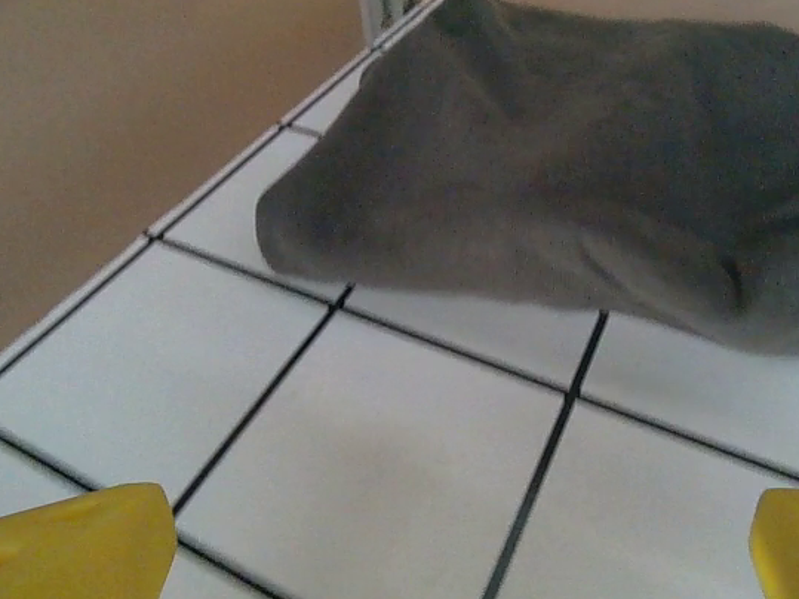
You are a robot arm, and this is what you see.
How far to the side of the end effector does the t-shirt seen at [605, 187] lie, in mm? 52 millimeters right.
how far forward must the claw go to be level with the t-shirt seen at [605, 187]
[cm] ~14 centimeters.
